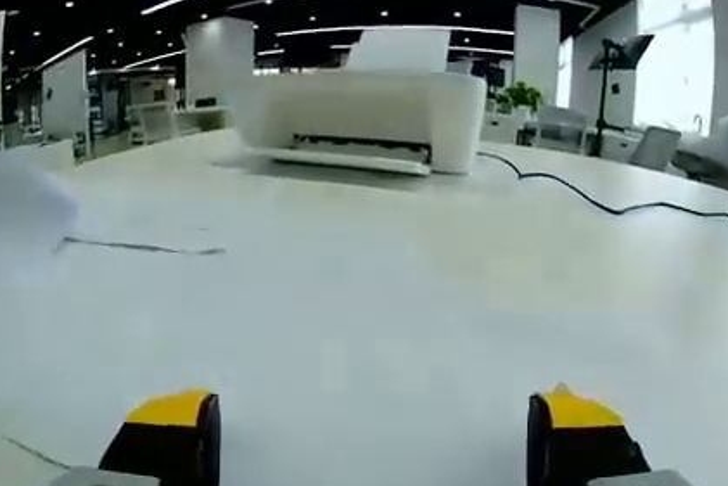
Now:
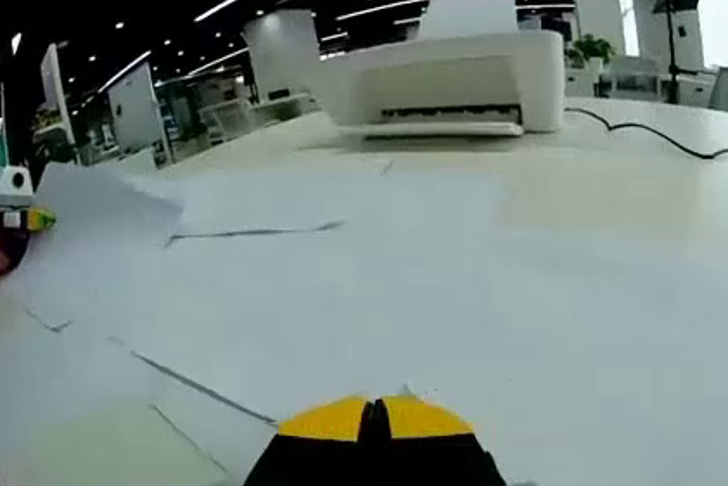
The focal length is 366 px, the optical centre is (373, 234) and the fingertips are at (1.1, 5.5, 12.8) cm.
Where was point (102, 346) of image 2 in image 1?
out of view
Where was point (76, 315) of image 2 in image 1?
out of view
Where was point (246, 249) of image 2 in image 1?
[137, 263]
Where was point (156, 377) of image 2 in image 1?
[37, 386]
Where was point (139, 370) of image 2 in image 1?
[22, 376]
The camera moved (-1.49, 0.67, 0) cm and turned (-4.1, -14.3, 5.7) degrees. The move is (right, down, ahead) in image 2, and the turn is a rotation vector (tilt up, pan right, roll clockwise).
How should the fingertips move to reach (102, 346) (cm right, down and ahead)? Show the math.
In image 1: out of view, so can't triangulate
Estimated depth ≈ 17.4 cm
Right of the camera ≈ -16.9 cm
Down from the camera ≈ 7.0 cm
Offset = (right, down, depth) − fingertips = (-16.9, 7.0, 17.4) − (1.1, 5.5, 12.8) = (-18.0, 1.5, 4.6) cm
Would closing now pinch that exact spot? no
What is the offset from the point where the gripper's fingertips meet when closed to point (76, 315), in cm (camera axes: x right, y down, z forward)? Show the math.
In image 1: out of view, so can't triangulate
Estimated depth ≈ 21.2 cm
Right of the camera ≈ -23.4 cm
Down from the camera ≈ 6.4 cm
Offset = (right, down, depth) − fingertips = (-23.4, 6.4, 21.2) − (1.1, 5.5, 12.8) = (-24.5, 0.9, 8.4) cm
Would closing now pinch that exact spot? no
